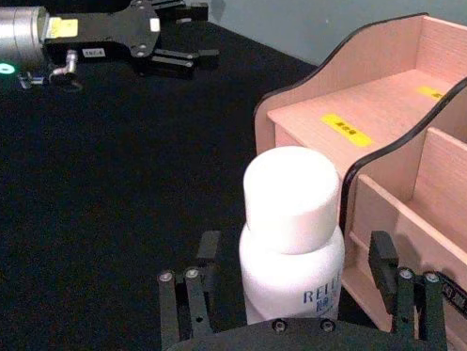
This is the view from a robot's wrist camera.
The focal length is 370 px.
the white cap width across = 3 centimeters.
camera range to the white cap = 13 centimeters.
